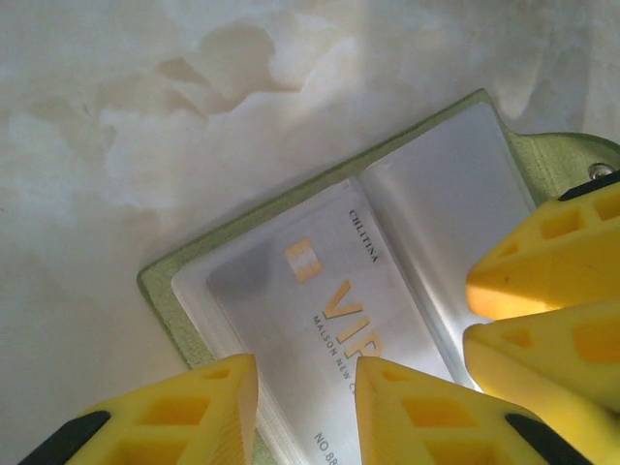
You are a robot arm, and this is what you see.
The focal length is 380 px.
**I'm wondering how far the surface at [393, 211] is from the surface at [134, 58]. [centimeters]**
about 9.7 cm

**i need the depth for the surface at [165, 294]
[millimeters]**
about 110 mm

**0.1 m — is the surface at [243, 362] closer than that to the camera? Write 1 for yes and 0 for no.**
1

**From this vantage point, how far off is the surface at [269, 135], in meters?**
about 0.126 m

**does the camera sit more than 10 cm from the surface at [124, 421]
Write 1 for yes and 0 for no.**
0

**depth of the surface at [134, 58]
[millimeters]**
about 112 mm

